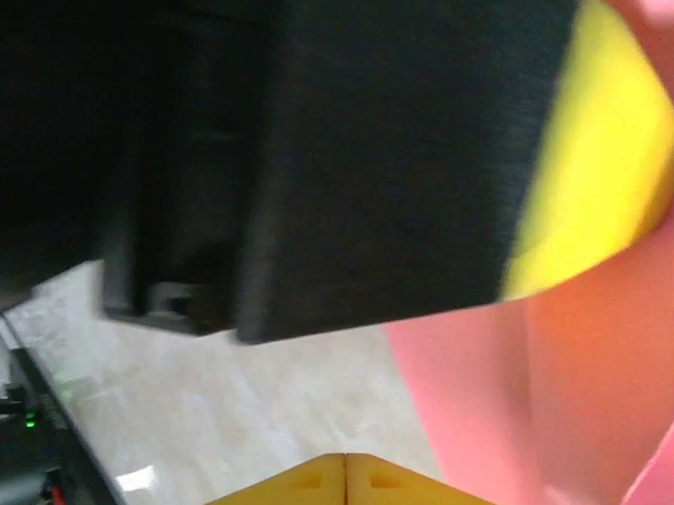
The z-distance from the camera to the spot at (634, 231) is 7.8cm.
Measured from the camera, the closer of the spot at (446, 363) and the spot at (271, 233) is the spot at (271, 233).
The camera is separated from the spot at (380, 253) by 6.2cm.
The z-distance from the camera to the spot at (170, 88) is 6.5cm.
